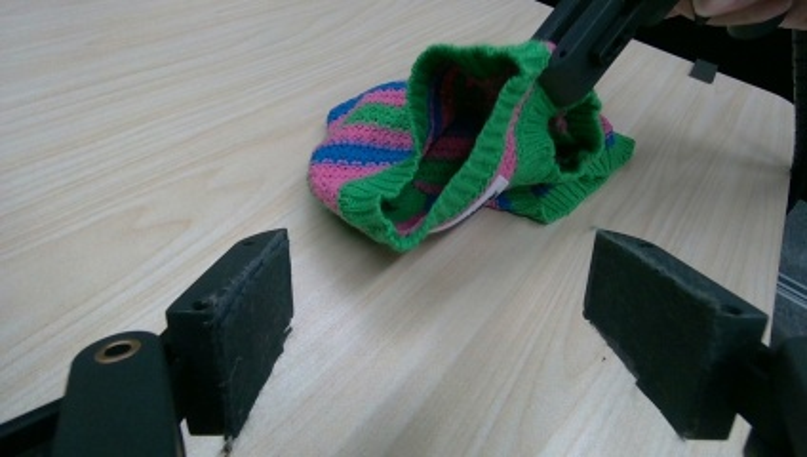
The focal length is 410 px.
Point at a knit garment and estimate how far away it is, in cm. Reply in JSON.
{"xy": [452, 141], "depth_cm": 21.3}
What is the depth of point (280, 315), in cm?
9.0
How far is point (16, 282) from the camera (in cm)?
15.8
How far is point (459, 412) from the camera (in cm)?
14.9
